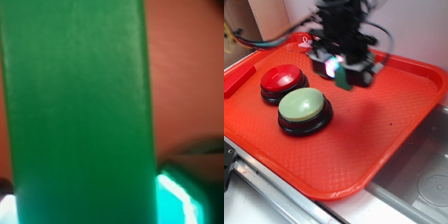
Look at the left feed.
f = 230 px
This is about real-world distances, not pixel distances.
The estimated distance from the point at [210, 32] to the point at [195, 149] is 0.06 metres.
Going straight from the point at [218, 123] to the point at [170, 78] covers 0.04 metres.
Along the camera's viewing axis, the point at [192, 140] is 0.13 metres out.
